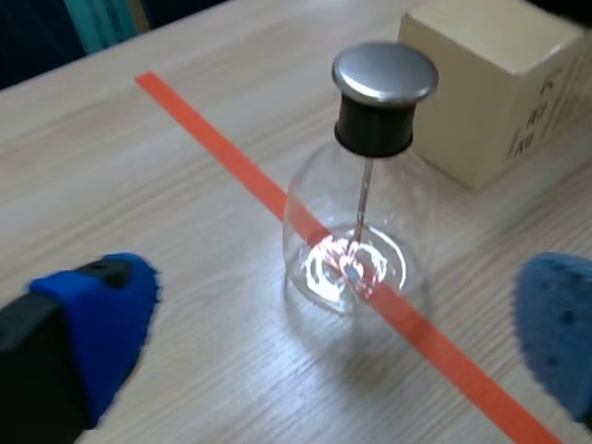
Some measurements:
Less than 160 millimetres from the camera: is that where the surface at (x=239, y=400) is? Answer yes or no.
No.
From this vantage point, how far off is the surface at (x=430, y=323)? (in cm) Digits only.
34.5
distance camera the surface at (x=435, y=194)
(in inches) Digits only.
16.5
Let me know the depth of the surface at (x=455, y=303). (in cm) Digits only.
35.5
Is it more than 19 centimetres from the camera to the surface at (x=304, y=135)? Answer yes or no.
Yes.
